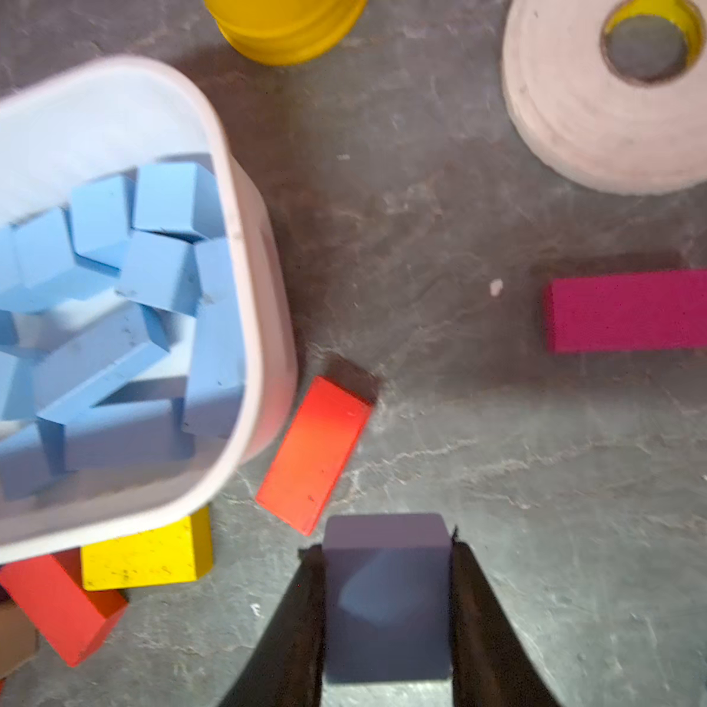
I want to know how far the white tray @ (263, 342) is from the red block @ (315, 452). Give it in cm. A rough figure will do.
6

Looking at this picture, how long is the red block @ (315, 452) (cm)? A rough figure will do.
6

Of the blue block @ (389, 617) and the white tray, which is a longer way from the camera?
white tray

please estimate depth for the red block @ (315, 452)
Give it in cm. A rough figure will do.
18

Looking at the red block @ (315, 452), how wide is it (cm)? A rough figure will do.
3

